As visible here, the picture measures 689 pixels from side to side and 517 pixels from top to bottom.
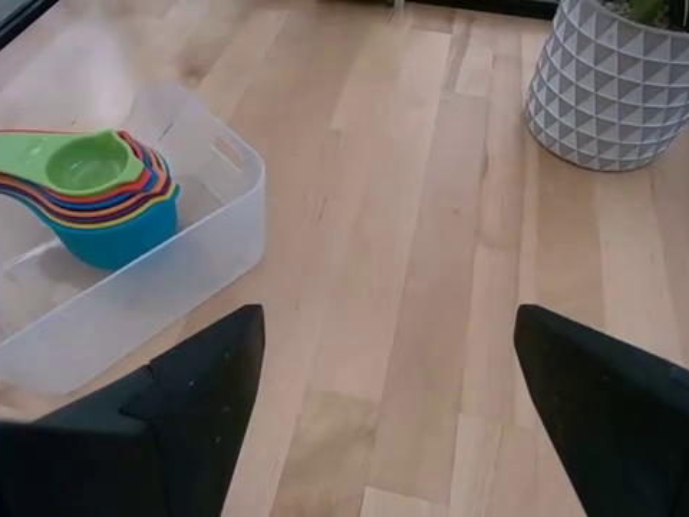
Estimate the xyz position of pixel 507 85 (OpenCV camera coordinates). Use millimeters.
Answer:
(167, -177, 471)

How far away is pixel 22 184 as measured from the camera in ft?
0.95

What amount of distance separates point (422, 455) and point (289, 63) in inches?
15.85

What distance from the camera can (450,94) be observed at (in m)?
0.46

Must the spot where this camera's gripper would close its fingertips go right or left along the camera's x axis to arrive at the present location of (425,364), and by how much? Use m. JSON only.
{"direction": "right", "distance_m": 0.041}

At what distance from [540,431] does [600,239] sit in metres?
0.17

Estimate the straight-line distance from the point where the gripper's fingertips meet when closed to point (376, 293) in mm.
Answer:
221

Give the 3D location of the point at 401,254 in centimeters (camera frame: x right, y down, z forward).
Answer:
(4.3, -0.3, 34.9)

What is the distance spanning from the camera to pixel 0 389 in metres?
0.29

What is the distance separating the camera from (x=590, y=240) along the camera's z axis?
0.36 meters

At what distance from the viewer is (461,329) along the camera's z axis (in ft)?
1.03

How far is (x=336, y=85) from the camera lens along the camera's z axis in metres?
0.47

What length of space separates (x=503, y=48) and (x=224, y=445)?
1.773 ft

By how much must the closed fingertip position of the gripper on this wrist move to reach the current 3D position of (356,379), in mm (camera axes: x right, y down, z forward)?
(-3, 58, 183)

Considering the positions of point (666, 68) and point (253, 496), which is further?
point (666, 68)

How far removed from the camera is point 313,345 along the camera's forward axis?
30.6cm

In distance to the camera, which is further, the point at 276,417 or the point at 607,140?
the point at 607,140

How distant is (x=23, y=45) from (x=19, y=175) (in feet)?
1.09

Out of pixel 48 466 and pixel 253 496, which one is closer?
pixel 48 466

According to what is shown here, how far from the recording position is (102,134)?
306 millimetres

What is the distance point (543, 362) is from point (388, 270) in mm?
249

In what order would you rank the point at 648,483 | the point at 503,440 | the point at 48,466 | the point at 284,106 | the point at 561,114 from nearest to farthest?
the point at 48,466
the point at 648,483
the point at 503,440
the point at 561,114
the point at 284,106

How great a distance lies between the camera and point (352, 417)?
0.28 m

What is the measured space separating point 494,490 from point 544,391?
0.20 m

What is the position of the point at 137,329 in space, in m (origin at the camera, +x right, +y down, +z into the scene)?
(-0.131, 0.045, 0.294)

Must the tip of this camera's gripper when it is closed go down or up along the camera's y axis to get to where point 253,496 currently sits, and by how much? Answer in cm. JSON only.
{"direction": "down", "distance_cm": 11.0}

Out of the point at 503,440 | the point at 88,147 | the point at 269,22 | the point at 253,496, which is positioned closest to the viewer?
the point at 253,496
